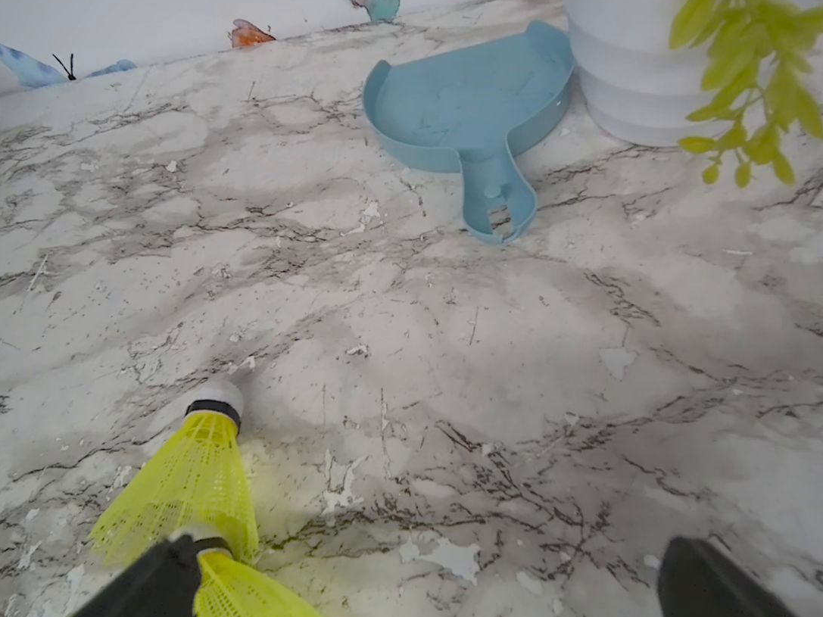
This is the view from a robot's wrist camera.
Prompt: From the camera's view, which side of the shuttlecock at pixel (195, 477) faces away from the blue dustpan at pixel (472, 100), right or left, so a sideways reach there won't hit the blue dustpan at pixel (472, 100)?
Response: left

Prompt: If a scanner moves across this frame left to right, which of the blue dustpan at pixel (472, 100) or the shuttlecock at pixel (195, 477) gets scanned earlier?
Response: the shuttlecock

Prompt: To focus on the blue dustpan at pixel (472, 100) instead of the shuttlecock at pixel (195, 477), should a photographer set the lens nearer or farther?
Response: farther

